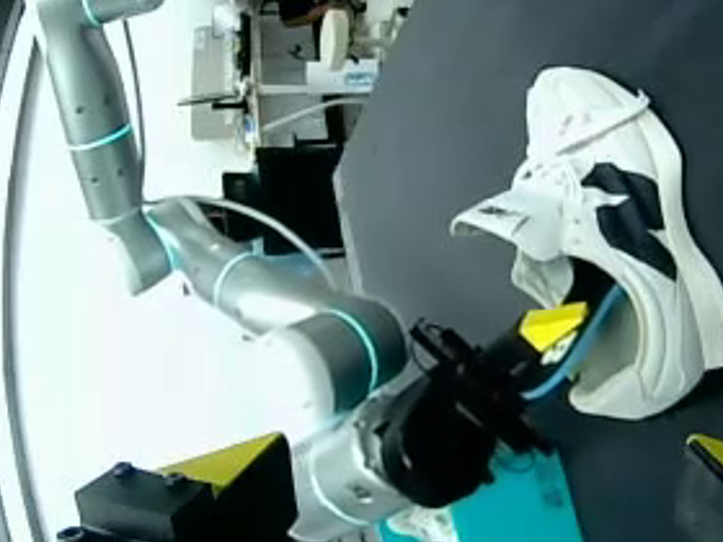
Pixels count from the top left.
> Point [445, 292] and point [55, 442]: which is further from the camera?
[a] point [445, 292]
[b] point [55, 442]
b
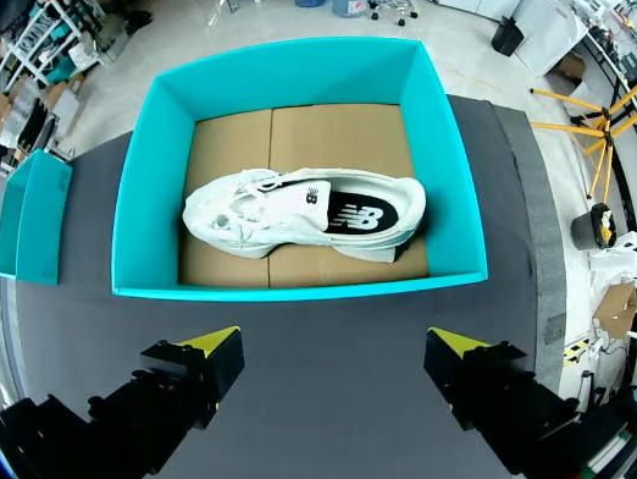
> Point [297, 26] and point [358, 320]: which is further from the camera?
[a] point [297, 26]
[b] point [358, 320]
a
